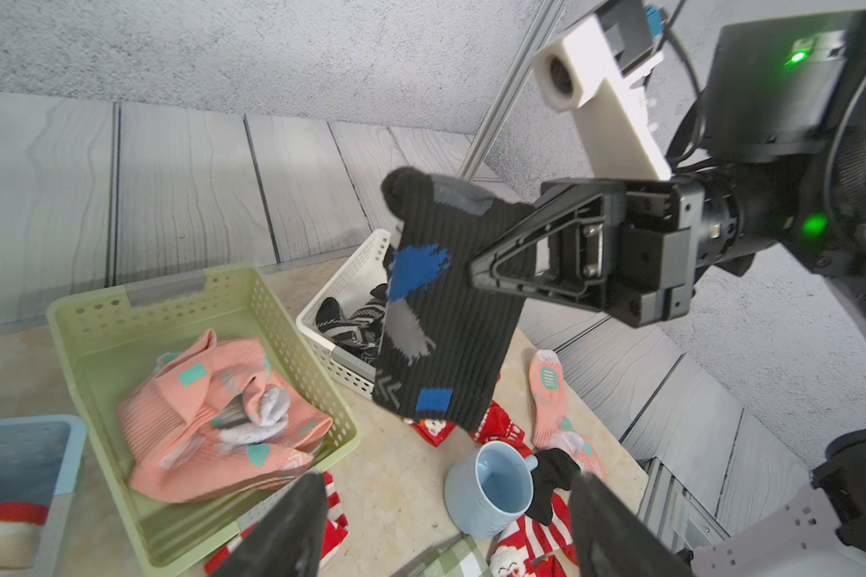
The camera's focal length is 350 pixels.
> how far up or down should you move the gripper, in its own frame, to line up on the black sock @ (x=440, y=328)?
down by 2.4 cm
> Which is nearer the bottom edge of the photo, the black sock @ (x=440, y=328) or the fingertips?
the fingertips
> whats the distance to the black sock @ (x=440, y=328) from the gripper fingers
approx. 11.0 cm
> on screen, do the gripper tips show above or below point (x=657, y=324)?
below
